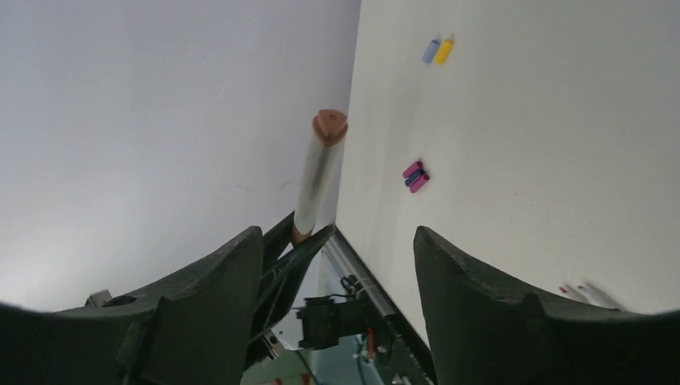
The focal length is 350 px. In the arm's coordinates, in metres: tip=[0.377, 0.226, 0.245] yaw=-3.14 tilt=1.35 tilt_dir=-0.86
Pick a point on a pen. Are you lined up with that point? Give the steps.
Pen: pixel (317, 177)
Going straight down, the gripper lands at: (671, 211)
Offset right in the image: about -0.008 m
Offset up in the image: about 0.023 m
Image right, in the arm's axes = (cos(yaw), sin(yaw)) = (cos(-3.14), sin(-3.14)) = (-1.000, -0.002)
Image up, in the arm's axes = (-sin(yaw), cos(yaw)) = (0.002, -1.000)
Move = offset right * image right + offset up * image up = -0.008 * (-1.000, -0.002) + 0.023 * (0.002, -1.000) = (0.008, -0.023) m
New position = tip + move = (0.377, 0.226) + (0.008, -0.023) = (0.385, 0.203) m
Distance to move = sqrt(0.008^2 + (-0.023)^2) = 0.024 m
Lined up (within 0.02 m)? 0.024 >= 0.02, so no
